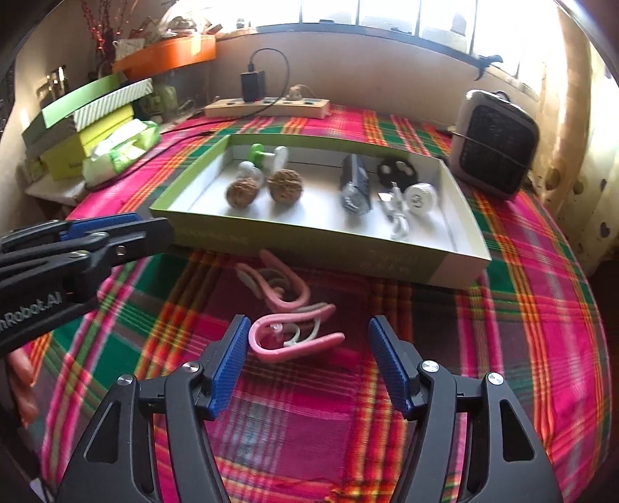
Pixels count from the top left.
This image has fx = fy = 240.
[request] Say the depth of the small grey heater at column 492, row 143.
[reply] around 0.197m
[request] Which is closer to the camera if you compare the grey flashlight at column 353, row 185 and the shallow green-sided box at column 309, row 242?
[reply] the shallow green-sided box
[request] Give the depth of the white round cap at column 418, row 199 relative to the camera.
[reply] around 0.188m
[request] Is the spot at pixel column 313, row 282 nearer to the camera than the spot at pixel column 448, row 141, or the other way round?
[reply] the spot at pixel column 313, row 282
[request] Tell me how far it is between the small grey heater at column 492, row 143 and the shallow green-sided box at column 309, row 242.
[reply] around 0.264m
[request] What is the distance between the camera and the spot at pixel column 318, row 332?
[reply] around 0.130m
